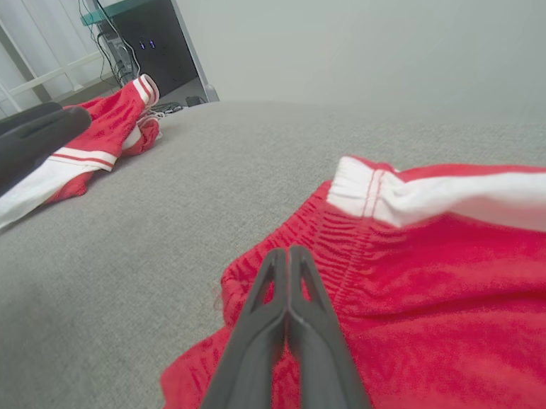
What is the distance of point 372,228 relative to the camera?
4.47 inches

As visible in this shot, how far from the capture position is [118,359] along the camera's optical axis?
160 mm

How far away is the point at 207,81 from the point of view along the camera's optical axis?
1.048 m

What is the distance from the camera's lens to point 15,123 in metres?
0.179

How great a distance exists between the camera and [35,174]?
0.367 metres

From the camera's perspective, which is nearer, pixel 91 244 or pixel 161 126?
pixel 91 244

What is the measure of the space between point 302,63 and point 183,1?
1.283ft

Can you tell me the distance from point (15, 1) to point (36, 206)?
8.683ft

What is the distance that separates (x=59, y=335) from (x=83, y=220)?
12.8 centimetres

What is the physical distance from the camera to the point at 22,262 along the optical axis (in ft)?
0.883

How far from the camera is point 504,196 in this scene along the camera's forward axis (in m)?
0.101

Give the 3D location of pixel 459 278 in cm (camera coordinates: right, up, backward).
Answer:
(5.9, -2.3, -10.7)

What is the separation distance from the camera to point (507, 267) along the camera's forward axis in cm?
10.3

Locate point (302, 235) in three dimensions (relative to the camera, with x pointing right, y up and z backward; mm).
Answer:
(12, -12, -137)

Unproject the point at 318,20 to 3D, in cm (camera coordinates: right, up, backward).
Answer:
(8.8, 35.7, -69.1)

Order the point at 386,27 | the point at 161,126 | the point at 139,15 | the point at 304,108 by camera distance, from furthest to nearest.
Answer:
the point at 139,15
the point at 386,27
the point at 161,126
the point at 304,108

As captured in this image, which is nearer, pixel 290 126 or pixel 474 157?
pixel 474 157

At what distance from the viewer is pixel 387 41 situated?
62.0cm

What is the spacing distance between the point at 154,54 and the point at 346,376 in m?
2.170

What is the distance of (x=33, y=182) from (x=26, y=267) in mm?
127

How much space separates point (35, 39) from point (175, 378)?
2899mm

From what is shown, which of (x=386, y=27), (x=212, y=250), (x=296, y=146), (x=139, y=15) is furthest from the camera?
(x=139, y=15)

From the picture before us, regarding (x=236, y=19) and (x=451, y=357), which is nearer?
(x=451, y=357)
